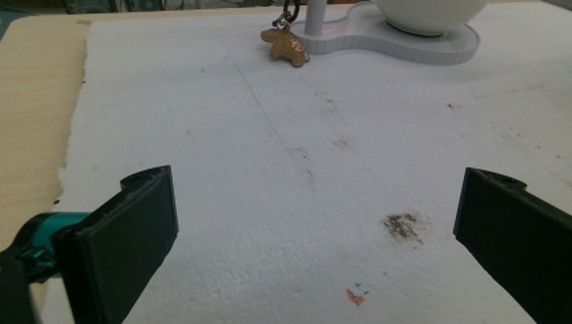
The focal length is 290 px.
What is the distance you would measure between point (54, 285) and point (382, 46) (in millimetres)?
347

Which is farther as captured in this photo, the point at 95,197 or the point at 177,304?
the point at 95,197

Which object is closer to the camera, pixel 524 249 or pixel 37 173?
pixel 524 249

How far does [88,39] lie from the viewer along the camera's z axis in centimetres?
29.8

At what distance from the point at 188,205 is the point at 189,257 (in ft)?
0.10

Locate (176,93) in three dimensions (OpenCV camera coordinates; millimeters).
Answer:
(-92, -57, 244)

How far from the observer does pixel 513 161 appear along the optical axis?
22.2 centimetres

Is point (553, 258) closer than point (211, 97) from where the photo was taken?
Yes

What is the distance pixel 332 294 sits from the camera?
0.14 metres

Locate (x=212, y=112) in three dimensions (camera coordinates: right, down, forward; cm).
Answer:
(-5.8, -3.9, 23.1)

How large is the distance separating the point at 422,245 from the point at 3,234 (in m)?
0.24

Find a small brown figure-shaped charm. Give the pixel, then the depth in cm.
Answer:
(286,45), 29.9 cm

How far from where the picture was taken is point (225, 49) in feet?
1.01

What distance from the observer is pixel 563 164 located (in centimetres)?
22.6

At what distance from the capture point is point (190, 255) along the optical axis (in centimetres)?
14.8

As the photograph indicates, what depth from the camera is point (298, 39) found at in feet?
1.03

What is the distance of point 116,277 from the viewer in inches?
2.39

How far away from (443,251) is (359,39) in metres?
0.26
